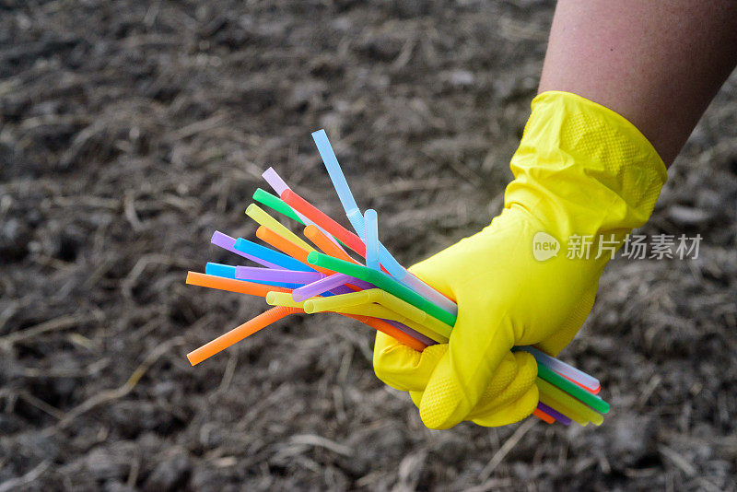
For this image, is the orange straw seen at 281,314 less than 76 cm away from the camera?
Yes
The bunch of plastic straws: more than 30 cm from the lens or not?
Yes
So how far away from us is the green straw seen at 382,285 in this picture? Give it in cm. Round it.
About 53 cm
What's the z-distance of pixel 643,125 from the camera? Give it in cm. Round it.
About 61 cm
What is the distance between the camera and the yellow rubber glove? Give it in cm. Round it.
About 59 cm
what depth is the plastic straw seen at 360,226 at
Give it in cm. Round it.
About 53 cm
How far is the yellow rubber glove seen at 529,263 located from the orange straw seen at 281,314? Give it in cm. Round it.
About 16 cm
